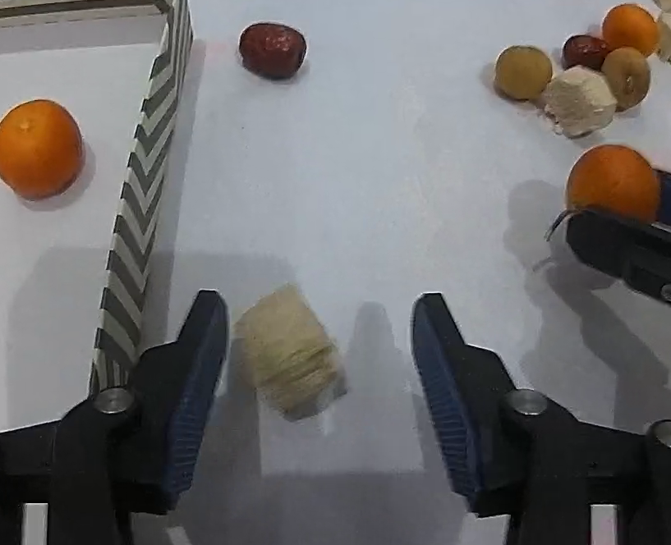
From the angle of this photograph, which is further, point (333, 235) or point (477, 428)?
point (333, 235)

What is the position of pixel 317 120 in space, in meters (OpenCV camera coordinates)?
(-0.007, -0.058, 0.186)

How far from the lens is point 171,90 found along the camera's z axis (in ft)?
0.531

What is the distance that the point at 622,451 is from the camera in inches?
2.89

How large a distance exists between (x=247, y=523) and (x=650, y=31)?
273 millimetres

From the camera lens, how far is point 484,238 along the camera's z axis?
0.562 ft

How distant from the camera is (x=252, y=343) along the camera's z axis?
0.440 ft

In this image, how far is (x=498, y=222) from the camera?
174 mm

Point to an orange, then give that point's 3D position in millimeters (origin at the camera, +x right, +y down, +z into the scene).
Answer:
(612, 181), at (82, -24, 132)

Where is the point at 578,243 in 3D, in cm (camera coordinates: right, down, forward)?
(7.2, -0.6, 13.8)

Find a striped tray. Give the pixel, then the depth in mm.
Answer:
[142, 176], 135 mm

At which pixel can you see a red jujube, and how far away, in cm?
[273,48], 18.0 cm

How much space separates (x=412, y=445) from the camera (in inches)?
5.56

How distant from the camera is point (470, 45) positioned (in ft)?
0.695

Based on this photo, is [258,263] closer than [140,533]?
No

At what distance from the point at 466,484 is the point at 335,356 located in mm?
77

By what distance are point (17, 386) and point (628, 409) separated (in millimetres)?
198

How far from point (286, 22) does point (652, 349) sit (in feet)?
0.674

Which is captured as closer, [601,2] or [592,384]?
[592,384]

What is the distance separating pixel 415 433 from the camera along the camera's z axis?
0.143 meters
